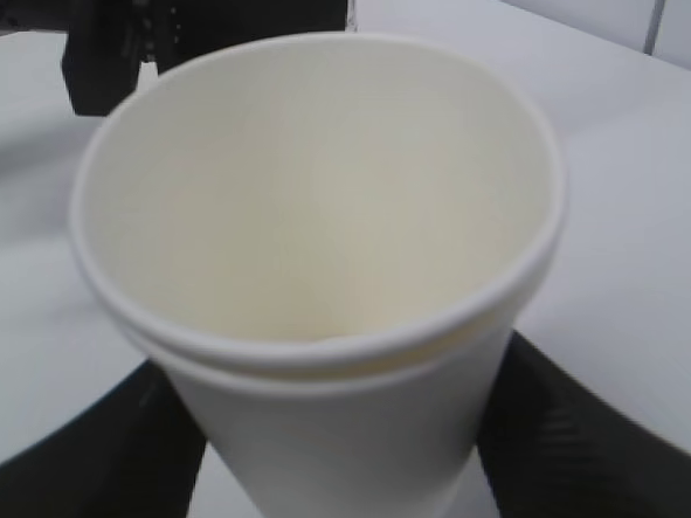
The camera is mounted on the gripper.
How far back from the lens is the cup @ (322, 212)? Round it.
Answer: 5 inches, roughly.
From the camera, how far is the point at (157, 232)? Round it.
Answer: Maybe 4 inches.
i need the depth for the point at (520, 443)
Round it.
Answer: Its depth is about 4 inches.
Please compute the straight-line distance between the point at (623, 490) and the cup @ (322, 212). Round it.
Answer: They're about 3 inches apart.
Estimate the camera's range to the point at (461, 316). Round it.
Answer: Maybe 3 inches.
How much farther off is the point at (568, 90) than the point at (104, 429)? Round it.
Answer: 12 inches more distance.
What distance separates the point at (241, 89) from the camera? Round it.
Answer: I'd say 4 inches.
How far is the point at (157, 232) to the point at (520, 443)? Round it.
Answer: Roughly 3 inches in a straight line.
